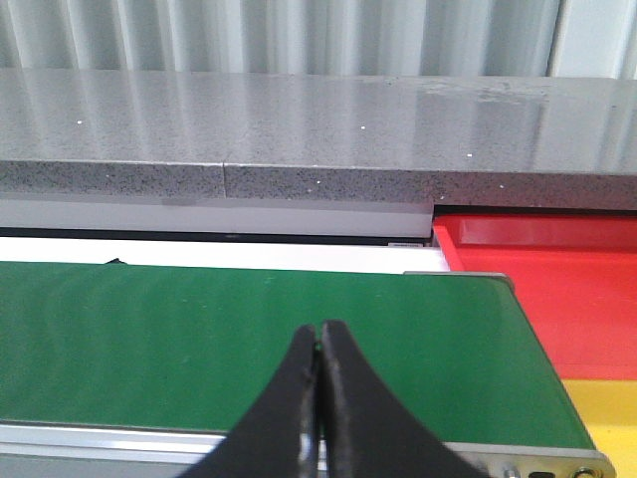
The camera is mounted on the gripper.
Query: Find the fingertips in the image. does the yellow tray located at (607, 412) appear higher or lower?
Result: lower
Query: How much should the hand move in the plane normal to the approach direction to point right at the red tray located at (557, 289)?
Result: right: 225 mm, down: 149 mm
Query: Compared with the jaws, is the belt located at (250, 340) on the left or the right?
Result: left
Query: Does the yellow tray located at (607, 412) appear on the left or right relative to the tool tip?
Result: right
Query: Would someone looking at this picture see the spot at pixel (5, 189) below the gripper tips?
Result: no
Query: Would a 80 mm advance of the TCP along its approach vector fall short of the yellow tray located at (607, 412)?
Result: yes
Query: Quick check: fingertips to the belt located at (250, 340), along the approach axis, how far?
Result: 153 mm
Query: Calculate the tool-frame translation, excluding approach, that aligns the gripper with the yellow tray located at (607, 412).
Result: right: 185 mm, down: 154 mm
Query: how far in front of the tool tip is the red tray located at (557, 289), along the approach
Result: 324 mm
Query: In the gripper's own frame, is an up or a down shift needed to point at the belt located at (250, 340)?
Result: down
